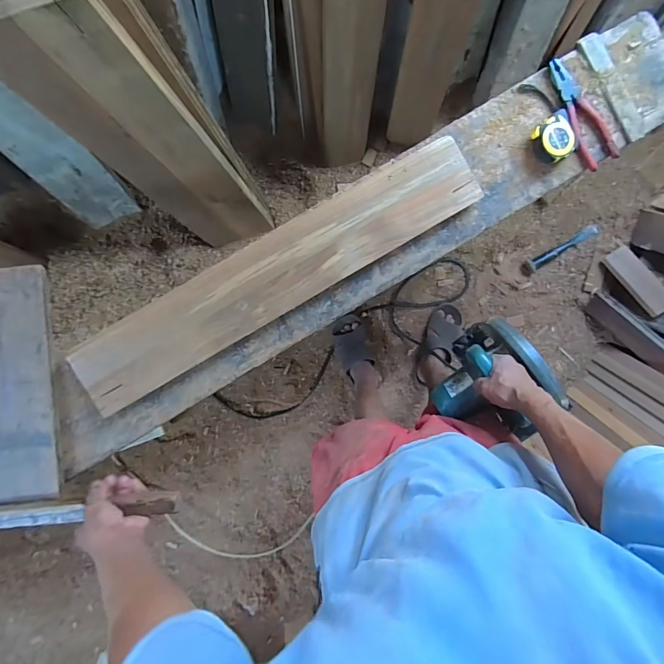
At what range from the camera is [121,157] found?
2.502 ft

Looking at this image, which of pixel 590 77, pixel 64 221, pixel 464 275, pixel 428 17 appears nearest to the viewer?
pixel 590 77

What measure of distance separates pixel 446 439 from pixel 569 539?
0.321 metres

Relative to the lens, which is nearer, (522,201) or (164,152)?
(522,201)

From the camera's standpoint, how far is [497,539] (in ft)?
1.035

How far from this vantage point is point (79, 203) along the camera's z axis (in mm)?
918

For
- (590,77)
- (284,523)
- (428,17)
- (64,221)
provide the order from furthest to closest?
(284,523) > (64,221) > (428,17) > (590,77)

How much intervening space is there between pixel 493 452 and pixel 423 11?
30.34 inches

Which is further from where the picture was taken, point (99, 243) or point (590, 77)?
point (99, 243)

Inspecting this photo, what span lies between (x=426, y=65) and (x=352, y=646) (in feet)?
3.080

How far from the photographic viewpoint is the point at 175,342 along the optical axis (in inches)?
24.99

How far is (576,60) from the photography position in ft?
1.871

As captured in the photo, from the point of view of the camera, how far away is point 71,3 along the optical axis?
473 mm

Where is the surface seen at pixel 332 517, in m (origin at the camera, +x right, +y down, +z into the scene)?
(0.007, 0.257, 0.610)

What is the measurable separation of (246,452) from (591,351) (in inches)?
45.16

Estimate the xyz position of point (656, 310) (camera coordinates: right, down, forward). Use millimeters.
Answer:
(949, -68, 1075)

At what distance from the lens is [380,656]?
28.3 centimetres

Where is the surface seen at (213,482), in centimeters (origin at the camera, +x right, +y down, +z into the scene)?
(-35.6, 45.1, 135.4)

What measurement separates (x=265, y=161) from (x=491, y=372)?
31.18 inches

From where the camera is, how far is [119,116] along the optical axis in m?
0.648

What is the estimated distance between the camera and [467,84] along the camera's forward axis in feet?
3.172

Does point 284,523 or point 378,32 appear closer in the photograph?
point 378,32

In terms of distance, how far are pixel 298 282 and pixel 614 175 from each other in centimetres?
106.8
